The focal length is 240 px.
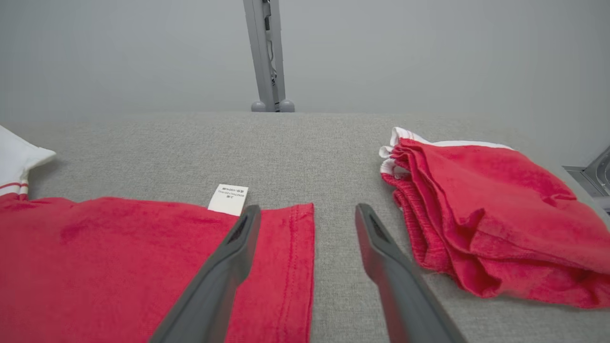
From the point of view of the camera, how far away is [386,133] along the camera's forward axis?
11.42 inches

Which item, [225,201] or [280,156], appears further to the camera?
[280,156]

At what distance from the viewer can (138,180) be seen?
8.96 inches

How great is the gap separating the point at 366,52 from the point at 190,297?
0.58m

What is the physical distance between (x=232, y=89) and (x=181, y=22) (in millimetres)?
164

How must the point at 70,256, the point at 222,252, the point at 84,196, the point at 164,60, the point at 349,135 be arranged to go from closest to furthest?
the point at 222,252 → the point at 70,256 → the point at 84,196 → the point at 349,135 → the point at 164,60

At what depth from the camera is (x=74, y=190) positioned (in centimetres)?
22.0

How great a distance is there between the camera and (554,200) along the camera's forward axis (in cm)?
18.2

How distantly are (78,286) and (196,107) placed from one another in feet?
1.85

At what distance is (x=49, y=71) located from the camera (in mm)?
563

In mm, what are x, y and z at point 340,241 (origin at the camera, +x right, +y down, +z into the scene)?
(27, 39, 181)

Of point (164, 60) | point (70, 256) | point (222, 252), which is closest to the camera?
point (222, 252)

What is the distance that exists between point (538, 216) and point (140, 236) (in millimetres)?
275

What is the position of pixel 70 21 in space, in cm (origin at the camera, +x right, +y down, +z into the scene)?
(-51.2, -37.0, 48.2)

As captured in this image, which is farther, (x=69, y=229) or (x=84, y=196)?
(x=84, y=196)

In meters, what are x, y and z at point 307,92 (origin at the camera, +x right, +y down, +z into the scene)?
(0.009, -0.245, 0.589)

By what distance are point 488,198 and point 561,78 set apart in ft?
2.15

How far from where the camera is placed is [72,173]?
0.784 ft

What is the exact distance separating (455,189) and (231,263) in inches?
5.96

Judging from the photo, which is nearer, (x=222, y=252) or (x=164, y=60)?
(x=222, y=252)

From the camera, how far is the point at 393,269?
0.07 metres

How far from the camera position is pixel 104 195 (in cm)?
21.4

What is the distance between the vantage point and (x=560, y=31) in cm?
44.5
